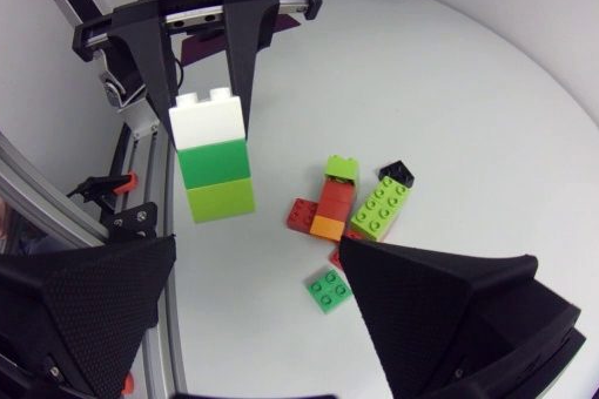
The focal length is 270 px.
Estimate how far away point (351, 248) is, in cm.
10.1
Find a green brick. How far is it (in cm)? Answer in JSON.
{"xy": [222, 200], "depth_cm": 12.5}
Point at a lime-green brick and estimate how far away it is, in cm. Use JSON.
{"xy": [371, 221], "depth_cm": 22.5}
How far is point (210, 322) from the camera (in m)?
0.250
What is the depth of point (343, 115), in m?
0.385
